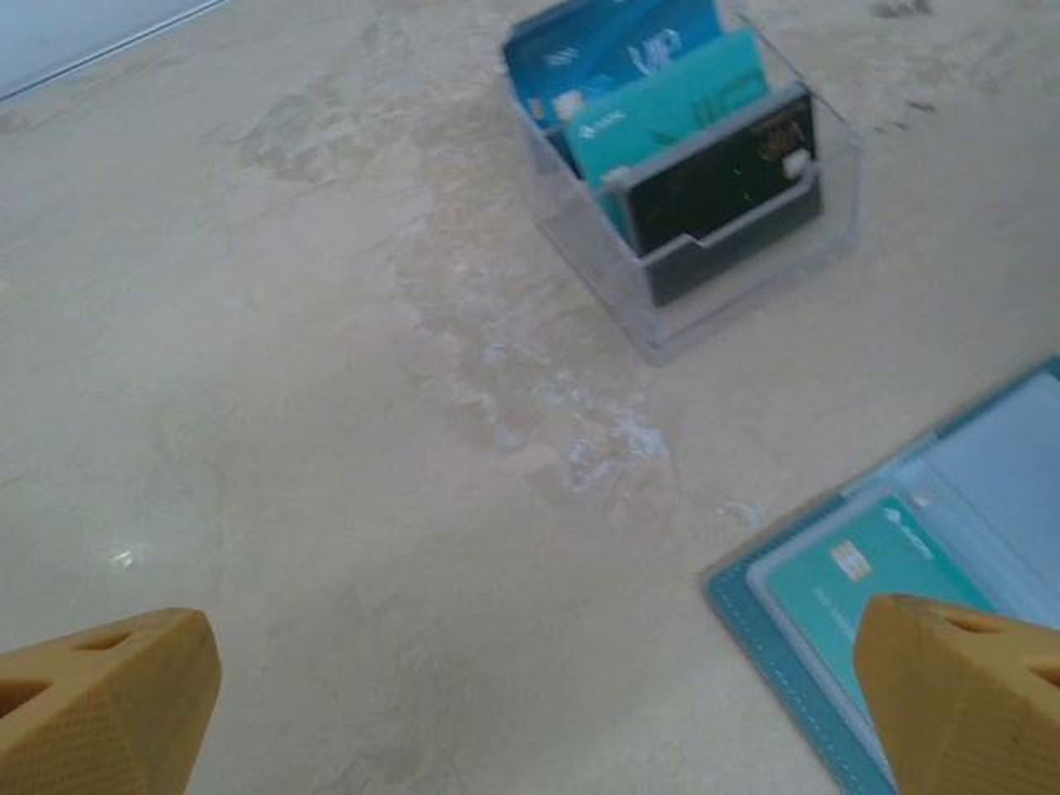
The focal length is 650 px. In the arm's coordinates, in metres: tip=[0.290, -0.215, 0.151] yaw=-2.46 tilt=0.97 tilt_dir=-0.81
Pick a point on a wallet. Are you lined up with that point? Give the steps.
Wallet: at (779, 621)
Spot straight below the gripper: (572, 698)
Offset right in the image ≈ 0.067 m
Offset up in the image ≈ 0.021 m
Image right, in the arm's axes = (cos(yaw), sin(yaw)) = (cos(-2.46), sin(-2.46)) = (-0.777, -0.630)
Image up, in the arm's axes = (-sin(yaw), cos(yaw)) = (0.630, -0.777)
Move = offset right × image right + offset up × image up = 0.067 × (-0.777, -0.630) + 0.021 × (0.630, -0.777) = (-0.039, -0.059) m
New position = tip + move = (0.290, -0.215) + (-0.039, -0.059) = (0.251, -0.274) m
Distance to move = √((-0.039)² + (-0.059)²) = 0.071 m
Lined up (within 0.02 m)? 0.071 ≥ 0.02, so no
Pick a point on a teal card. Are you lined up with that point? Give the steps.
Teal card: at (837, 572)
Spot straight below the gripper: (572, 698)
Offset right in the image ≈ 0.089 m
Offset up in the image ≈ 0.036 m
Image right, in the arm's axes = (cos(yaw), sin(yaw)) = (cos(-2.46), sin(-2.46)) = (-0.777, -0.630)
Image up, in the arm's axes = (-sin(yaw), cos(yaw)) = (0.630, -0.777)
Move = offset right × image right + offset up × image up = 0.089 × (-0.777, -0.630) + 0.036 × (0.630, -0.777) = (-0.046, -0.084) m
New position = tip + move = (0.290, -0.215) + (-0.046, -0.084) = (0.244, -0.299) m
Distance to move = √((-0.046)² + (-0.084)²) = 0.096 m
Lined up (within 0.02 m)? 0.096 ≥ 0.02, so no
